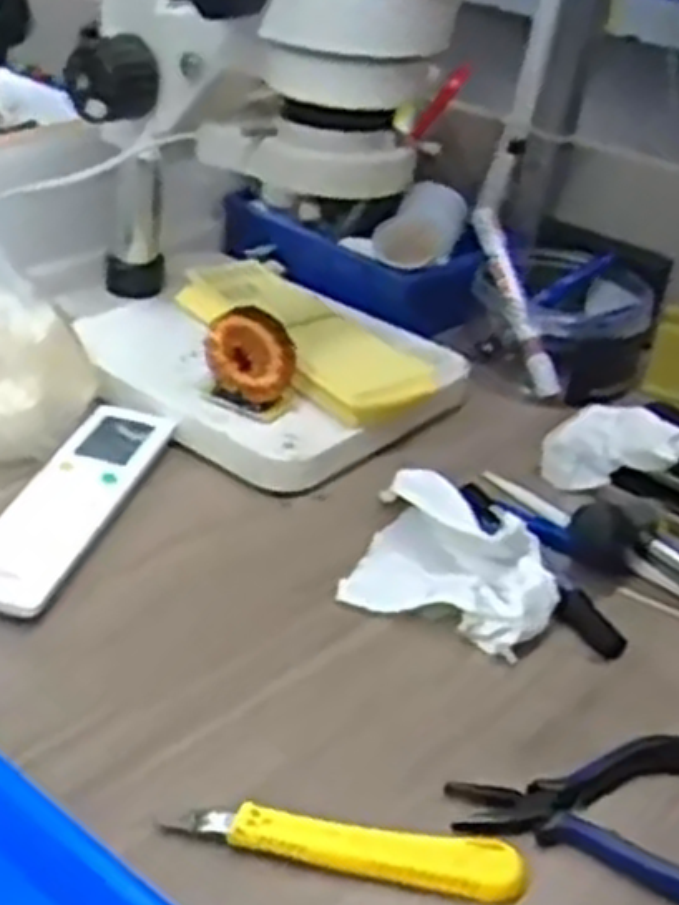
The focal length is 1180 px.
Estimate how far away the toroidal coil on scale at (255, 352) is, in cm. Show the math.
Opposite edges: (251, 306), (251, 410)
True size ≈ 6.2 cm
Size in pixels = 410 - 306 = 104 px
Distance from the camera = focal length · true size / size in pixels = 1180 · 6.2 / 104 = 70.3 cm
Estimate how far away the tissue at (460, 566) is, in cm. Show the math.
Opposite edges: (374, 534), (551, 621)
True size ≈ 10.2 cm
Size in pixels = √((551 - 374)² + (621 - 534)²) = 197 px
Distance from the camera = focal length · true size / size in pixels = 1180 · 10.2 / 197 = 61.1 cm
